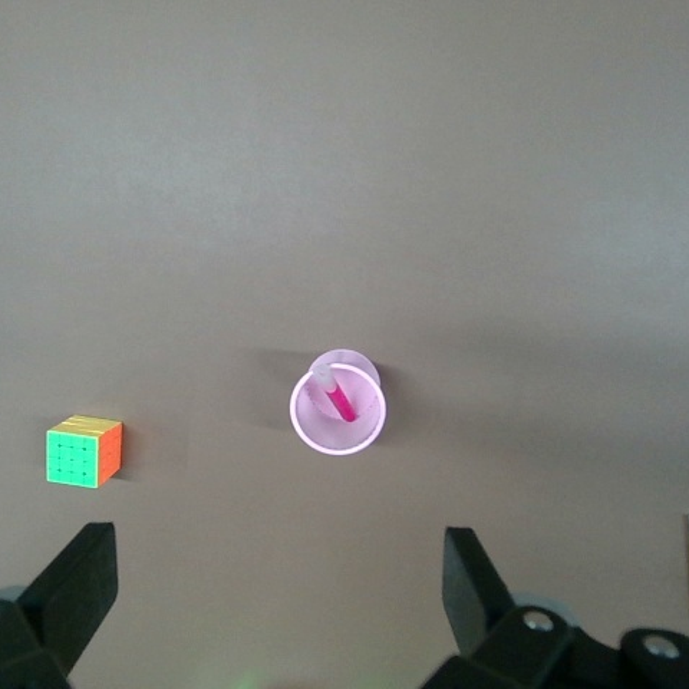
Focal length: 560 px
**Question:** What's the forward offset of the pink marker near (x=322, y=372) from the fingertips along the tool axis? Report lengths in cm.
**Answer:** 35.8

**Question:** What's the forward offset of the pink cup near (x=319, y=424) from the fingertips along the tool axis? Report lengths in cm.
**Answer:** 42.4

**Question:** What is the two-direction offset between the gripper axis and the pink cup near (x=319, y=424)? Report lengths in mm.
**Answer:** right: 14 and down: 53

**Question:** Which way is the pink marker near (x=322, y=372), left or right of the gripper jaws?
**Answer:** right

